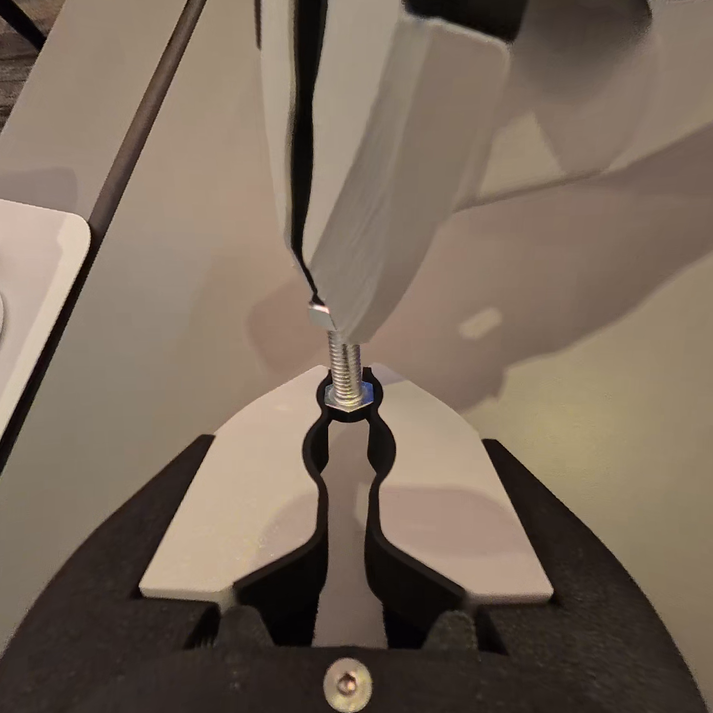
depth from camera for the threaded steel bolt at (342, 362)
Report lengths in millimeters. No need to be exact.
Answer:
103 mm
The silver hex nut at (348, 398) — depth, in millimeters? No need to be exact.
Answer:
109 mm
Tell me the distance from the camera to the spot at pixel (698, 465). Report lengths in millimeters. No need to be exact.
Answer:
166 mm
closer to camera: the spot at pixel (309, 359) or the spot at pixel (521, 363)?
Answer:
The spot at pixel (521, 363)
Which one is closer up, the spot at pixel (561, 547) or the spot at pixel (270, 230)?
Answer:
The spot at pixel (561, 547)
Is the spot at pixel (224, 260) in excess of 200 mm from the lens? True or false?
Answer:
True
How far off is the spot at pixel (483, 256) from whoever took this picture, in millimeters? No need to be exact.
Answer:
222 mm
